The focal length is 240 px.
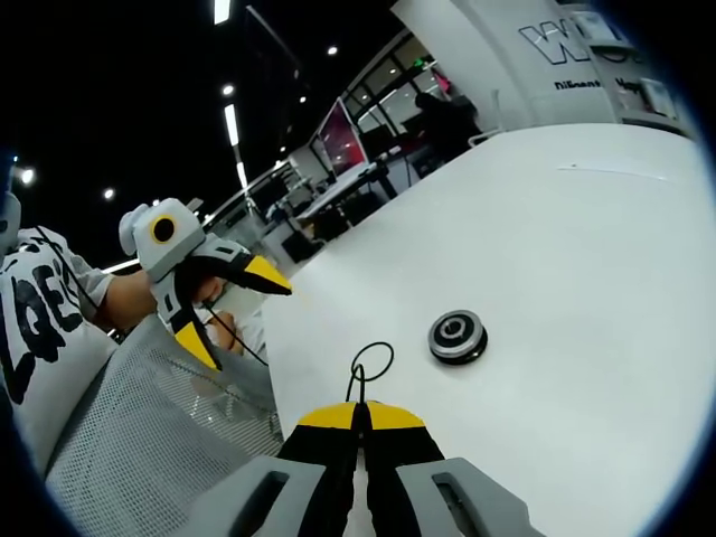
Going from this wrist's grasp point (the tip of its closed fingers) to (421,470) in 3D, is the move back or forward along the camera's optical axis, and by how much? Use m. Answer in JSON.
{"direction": "back", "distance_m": 0.077}

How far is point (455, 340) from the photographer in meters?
0.150

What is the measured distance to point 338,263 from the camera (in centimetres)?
46.3

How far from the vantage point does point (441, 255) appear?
28.1cm

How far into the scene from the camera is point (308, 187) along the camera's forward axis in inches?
147.80

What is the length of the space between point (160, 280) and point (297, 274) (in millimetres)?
394

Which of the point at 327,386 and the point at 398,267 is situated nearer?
the point at 327,386

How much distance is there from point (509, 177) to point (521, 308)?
0.347m

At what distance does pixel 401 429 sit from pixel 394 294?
201 millimetres

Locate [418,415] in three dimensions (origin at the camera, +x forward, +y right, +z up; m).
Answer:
(0.139, 0.039, -0.087)

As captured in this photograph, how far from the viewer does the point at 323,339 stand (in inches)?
10.90

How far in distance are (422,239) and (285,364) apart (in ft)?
0.856

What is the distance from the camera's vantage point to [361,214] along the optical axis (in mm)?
2378

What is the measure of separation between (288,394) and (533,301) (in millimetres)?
251

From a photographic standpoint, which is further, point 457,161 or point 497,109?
point 497,109

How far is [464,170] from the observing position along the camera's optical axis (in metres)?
0.540

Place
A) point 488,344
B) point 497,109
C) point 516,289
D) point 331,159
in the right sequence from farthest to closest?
point 497,109 > point 331,159 > point 516,289 > point 488,344

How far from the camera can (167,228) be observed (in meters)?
0.163

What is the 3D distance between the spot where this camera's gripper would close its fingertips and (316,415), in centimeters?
4.9

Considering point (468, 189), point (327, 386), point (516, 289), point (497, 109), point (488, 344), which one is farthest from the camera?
point (497, 109)

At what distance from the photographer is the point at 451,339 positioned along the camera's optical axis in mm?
152

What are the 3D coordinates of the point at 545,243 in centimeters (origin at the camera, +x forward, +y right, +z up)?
(18.7, 19.0, 4.4)

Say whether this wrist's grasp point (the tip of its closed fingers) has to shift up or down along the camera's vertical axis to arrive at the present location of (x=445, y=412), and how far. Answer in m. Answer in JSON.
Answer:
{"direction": "down", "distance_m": 0.020}

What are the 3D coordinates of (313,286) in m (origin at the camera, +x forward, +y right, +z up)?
(0.433, -0.087, -0.002)

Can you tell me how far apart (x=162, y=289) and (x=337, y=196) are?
0.537 metres

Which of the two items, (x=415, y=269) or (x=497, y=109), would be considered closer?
(x=415, y=269)

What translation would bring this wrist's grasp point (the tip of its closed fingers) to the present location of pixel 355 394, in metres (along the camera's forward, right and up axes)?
(0.058, -0.009, -0.029)
